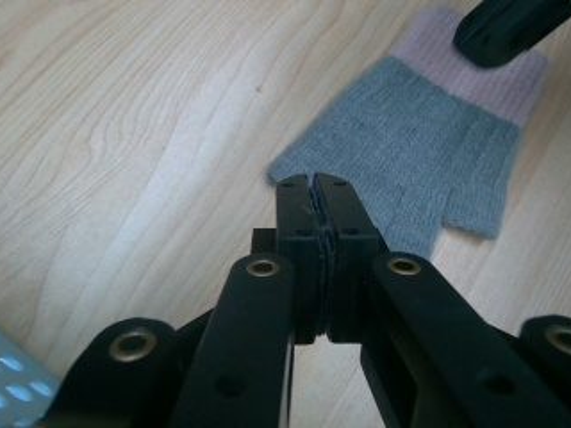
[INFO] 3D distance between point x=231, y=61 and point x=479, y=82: 14.6 cm
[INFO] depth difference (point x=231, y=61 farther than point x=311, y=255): 13.5 cm
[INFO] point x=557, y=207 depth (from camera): 21.2 cm
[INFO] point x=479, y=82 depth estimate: 22.9 cm
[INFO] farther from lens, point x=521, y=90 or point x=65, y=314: Point x=521, y=90
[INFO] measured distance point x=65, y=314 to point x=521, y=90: 27.7 cm
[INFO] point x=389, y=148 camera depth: 20.8 cm
